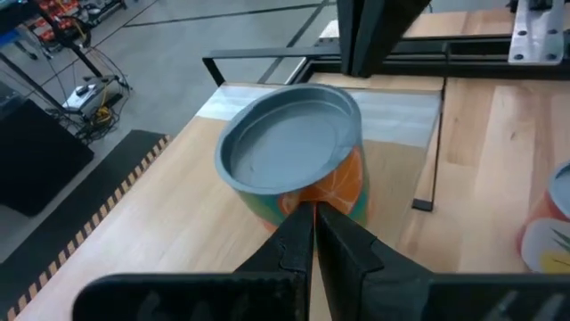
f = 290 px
**What move do the gripper fingers need, in their own frame, to reach the can located at <289, 150>? Answer in a sentence.**
The end effector reaches the can located at <289, 150> with its fingertips after moving 9 mm left, 19 mm up and 19 mm forward.

